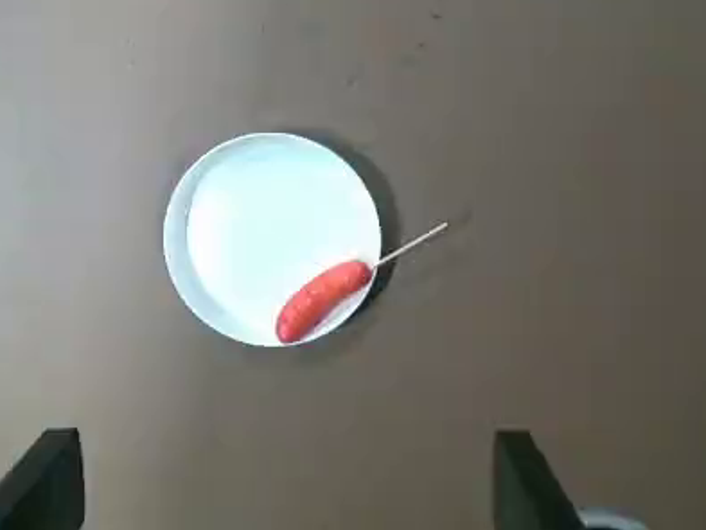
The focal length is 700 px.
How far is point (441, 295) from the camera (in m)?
0.601
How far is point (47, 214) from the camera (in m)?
0.607
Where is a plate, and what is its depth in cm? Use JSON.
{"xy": [270, 209], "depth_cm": 59.3}
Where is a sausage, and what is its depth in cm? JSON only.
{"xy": [335, 284], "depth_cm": 57.6}
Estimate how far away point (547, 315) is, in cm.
59.9
